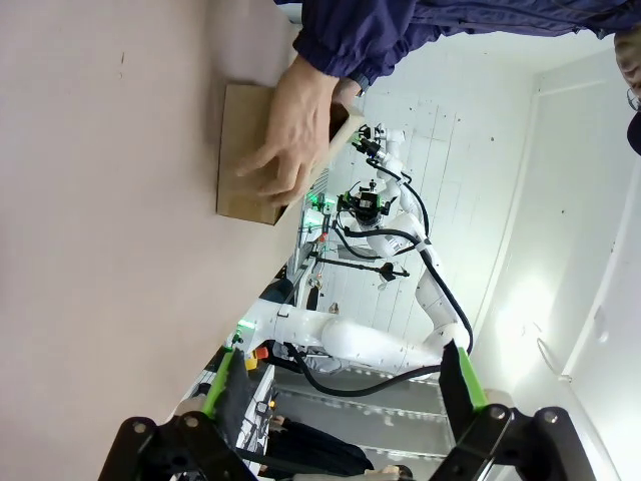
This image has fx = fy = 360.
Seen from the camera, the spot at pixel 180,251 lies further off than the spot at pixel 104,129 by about 17.5 centimeters.
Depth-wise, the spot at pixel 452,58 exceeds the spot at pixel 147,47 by 265.8 centimeters.
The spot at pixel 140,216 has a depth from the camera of 31.4 centimeters.
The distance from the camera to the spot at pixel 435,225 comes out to 343.4 centimeters.
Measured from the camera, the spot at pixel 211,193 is 46.3 centimeters away.
